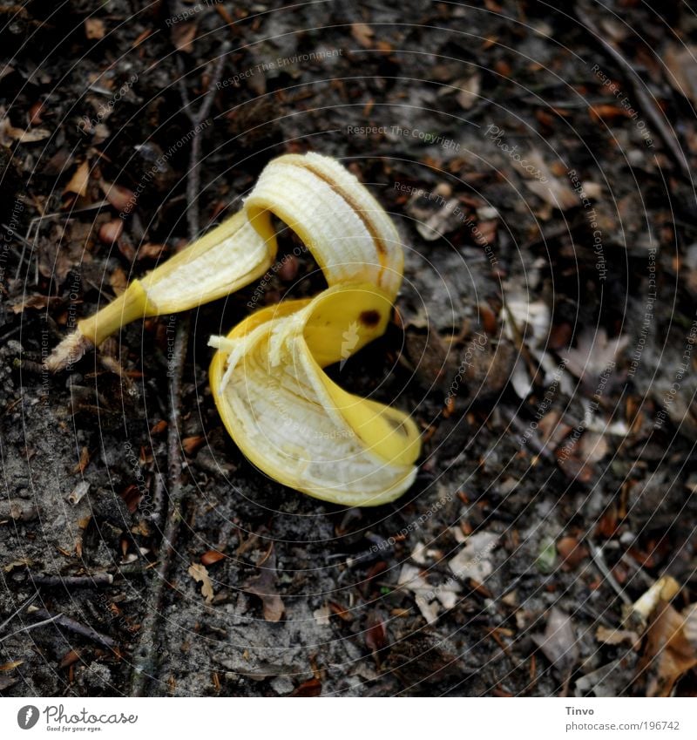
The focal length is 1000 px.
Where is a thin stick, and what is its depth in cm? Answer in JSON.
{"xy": [176, 393], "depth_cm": 52.3}
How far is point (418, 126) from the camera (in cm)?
58.1
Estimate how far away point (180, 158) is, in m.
0.557
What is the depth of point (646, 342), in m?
0.551
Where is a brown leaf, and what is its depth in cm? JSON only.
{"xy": [267, 587], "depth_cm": 50.7}
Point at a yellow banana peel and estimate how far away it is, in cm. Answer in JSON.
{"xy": [292, 333], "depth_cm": 48.1}
